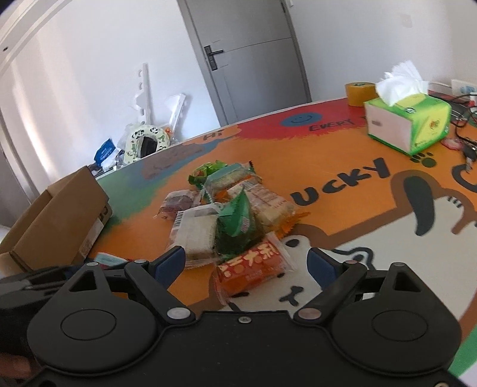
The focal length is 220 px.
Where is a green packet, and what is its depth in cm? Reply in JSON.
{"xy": [237, 233], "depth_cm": 17.8}
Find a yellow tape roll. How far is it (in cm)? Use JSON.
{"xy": [358, 92], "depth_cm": 43.2}
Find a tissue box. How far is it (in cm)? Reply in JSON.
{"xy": [416, 123], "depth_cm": 21.0}
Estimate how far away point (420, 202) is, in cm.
17.7
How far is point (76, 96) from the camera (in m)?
1.544
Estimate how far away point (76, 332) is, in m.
0.037
